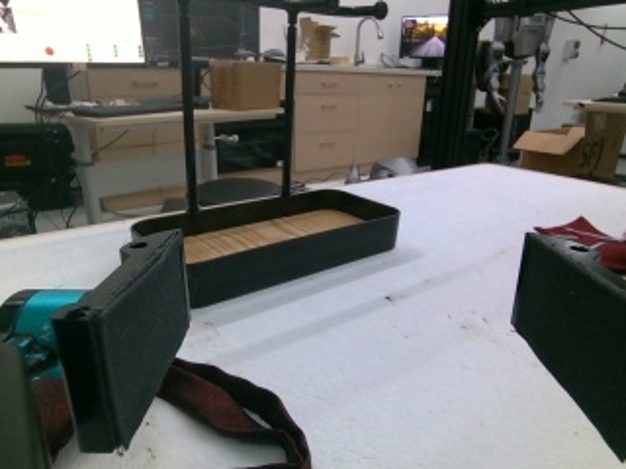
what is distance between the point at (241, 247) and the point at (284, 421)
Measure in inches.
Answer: about 7.1 inches
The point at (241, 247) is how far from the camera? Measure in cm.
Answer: about 33.1 centimetres
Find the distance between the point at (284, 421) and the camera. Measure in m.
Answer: about 0.167 metres
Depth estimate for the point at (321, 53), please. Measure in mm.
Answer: about 3215 millimetres
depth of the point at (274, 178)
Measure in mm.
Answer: about 2976 millimetres
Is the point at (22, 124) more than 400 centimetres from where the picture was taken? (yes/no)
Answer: no
